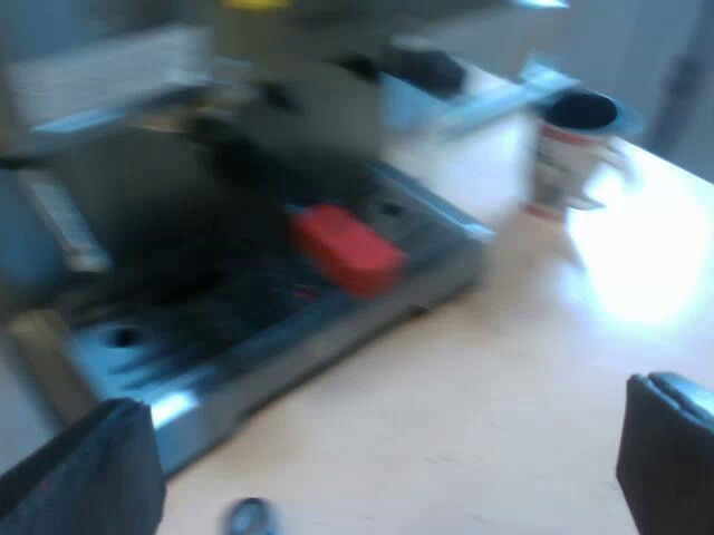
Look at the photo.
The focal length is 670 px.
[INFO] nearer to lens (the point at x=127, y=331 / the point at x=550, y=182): point at x=127, y=331
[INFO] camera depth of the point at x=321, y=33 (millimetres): 334
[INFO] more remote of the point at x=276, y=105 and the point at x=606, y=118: point at x=606, y=118
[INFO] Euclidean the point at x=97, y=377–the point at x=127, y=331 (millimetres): 39
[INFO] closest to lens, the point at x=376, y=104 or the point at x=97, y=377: point at x=97, y=377
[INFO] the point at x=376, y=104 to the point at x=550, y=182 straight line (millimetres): 169
